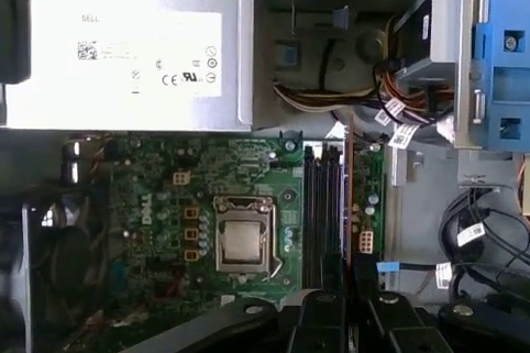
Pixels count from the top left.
Using a depth slice that isolates whichever of the blue bracket and the CPU socket is nearer, would the slice exclude the CPU socket?
Answer:
yes
Between the blue bracket and the image centre, which has the smaller pixel x-coordinate, the object or the centre?
Answer:
the centre
Between the blue bracket and the CPU socket, which would min() with key set to pixel x return, the CPU socket or the blue bracket?
Answer:
the CPU socket
Would a line sliding down from the top of the photo reach the CPU socket before the blue bracket?
Answer:
no
Suppose a radar at the camera lens pinged once. Would the echo off the blue bracket arrive after the echo off the CPU socket?
Answer:
no
